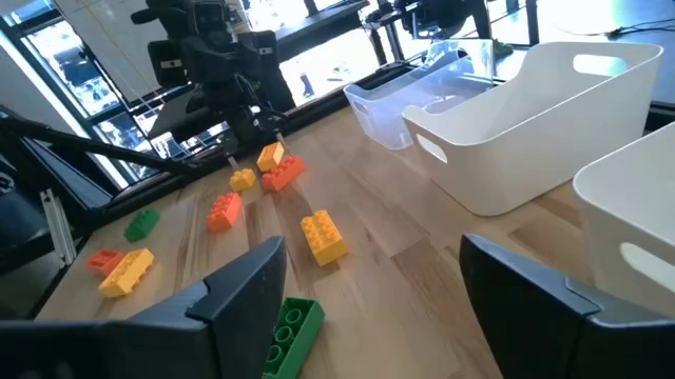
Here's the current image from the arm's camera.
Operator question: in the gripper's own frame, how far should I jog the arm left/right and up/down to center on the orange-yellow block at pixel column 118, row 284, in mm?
To center the orange-yellow block at pixel column 118, row 284 on the tool axis, the gripper moves 290 millimeters to the left and 202 millimeters down.
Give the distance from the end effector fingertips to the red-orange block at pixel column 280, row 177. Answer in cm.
roughly 43.0 centimeters
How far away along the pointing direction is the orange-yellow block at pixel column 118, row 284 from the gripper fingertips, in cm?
25.5 centimeters more.
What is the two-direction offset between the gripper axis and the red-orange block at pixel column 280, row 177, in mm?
Aligning the claw with the red-orange block at pixel column 280, row 177 in the gripper frame takes 110 millimeters to the left and 110 millimeters down.
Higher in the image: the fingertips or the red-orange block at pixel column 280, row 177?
In the image, the red-orange block at pixel column 280, row 177 appears higher than the fingertips.
